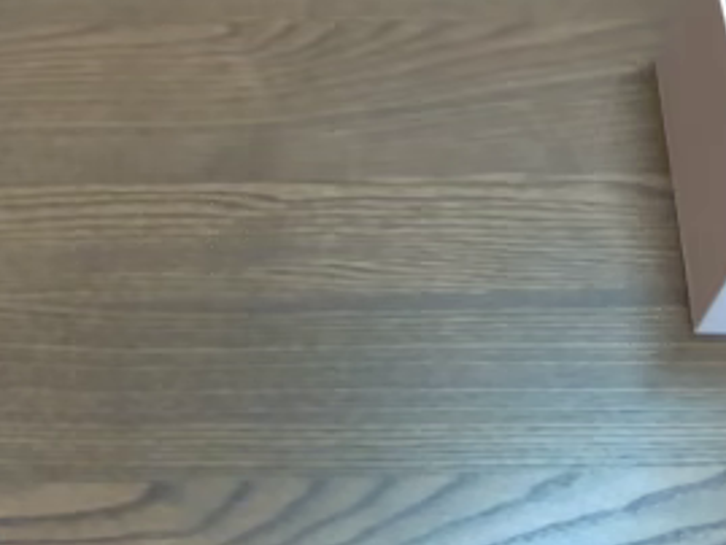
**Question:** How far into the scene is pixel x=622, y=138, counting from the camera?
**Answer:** Roughly 47.6 cm from the viewpoint.

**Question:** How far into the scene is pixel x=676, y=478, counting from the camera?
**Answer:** Roughly 37.8 cm from the viewpoint.

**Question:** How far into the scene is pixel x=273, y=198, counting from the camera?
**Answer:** Roughly 46.4 cm from the viewpoint.

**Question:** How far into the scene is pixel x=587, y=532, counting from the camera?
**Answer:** Roughly 36.7 cm from the viewpoint.

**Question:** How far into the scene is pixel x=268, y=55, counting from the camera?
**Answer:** Roughly 51.8 cm from the viewpoint.

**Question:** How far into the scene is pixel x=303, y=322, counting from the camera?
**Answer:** Roughly 42.4 cm from the viewpoint.

